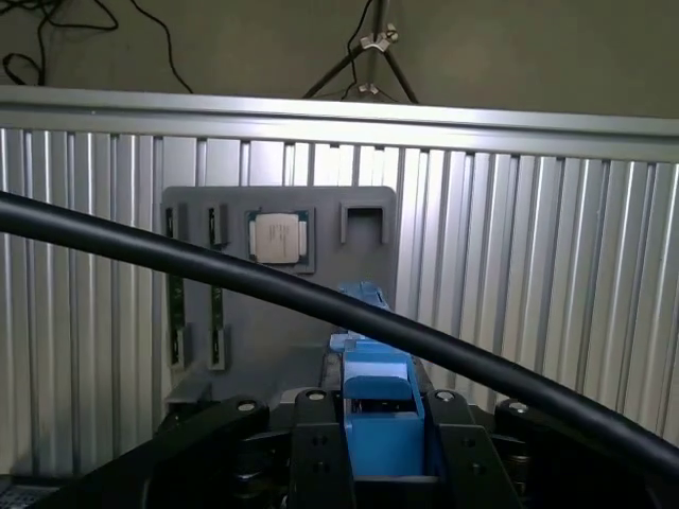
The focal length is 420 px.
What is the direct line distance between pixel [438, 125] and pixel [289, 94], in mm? 932 mm
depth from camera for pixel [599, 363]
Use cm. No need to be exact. 39 cm
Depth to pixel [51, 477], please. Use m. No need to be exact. 0.41 m
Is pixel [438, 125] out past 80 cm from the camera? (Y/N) N
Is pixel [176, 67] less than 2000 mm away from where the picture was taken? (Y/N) Y
